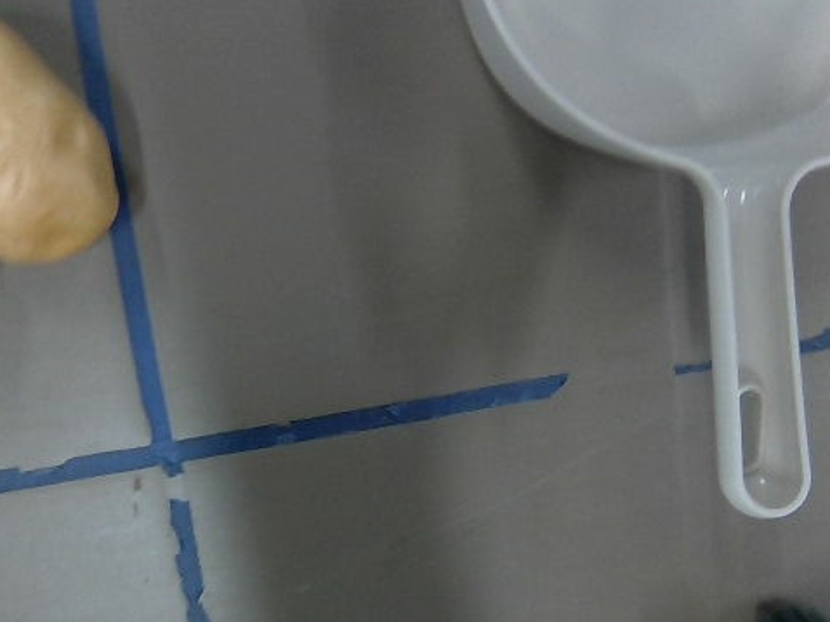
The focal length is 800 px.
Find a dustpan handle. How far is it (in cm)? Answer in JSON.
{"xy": [752, 304], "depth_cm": 30.6}
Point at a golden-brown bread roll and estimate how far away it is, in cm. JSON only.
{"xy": [4, 152], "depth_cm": 27.8}
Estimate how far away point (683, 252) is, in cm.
37.2
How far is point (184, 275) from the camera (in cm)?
34.6
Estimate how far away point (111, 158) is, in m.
0.34
